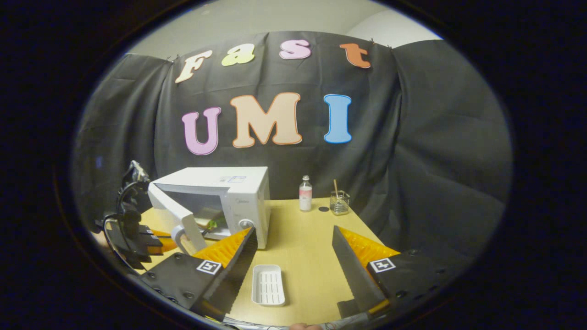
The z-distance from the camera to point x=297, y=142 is 75 centimeters.
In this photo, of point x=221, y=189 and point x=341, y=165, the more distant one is point x=341, y=165.
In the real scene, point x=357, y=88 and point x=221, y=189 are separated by 87 centimeters, point to point.
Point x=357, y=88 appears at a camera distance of 66 centimeters.
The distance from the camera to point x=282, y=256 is 39 centimeters.
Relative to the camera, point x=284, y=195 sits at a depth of 82 centimeters.
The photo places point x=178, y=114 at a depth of 65 centimeters.
